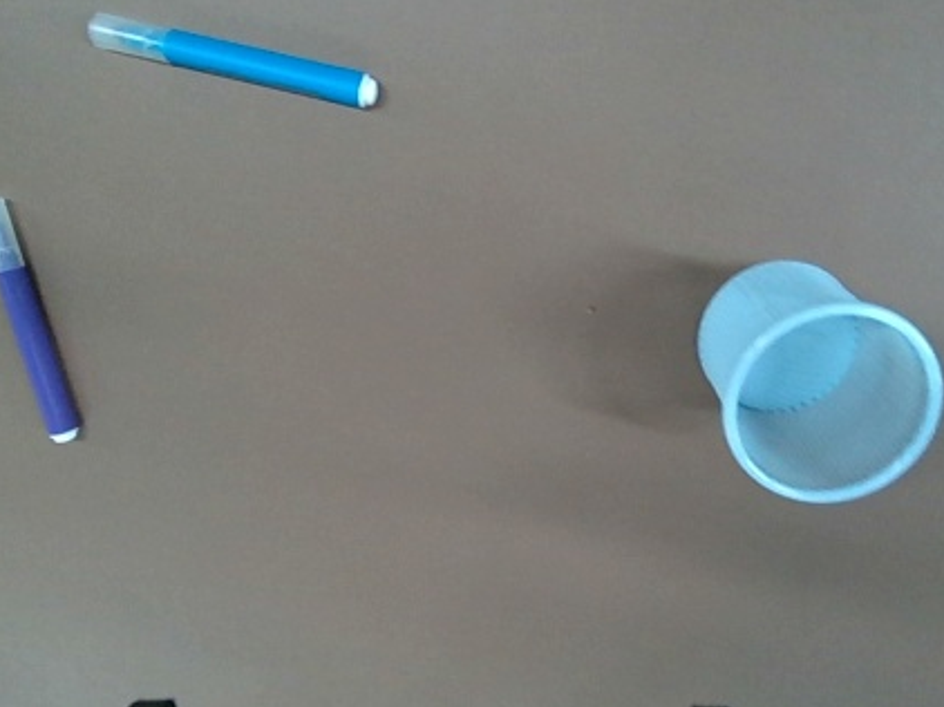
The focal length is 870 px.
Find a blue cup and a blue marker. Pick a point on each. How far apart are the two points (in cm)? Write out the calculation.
Blue cup: at (822, 381), depth ≈ 45.4 cm
Blue marker: at (236, 61), depth ≈ 40.2 cm
Gap in the image plane ≈ 32.7 cm
Depth gap = 45.4 - 40.2 = 5.2 cm
Straight-line distance = sqrt(gap in the image plane^2 + depth gap^2) = sqrt(32.7^2 + 5.2^2) = 33.1 cm
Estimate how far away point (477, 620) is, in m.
0.52
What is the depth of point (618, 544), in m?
0.50
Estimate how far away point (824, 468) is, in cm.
39.7
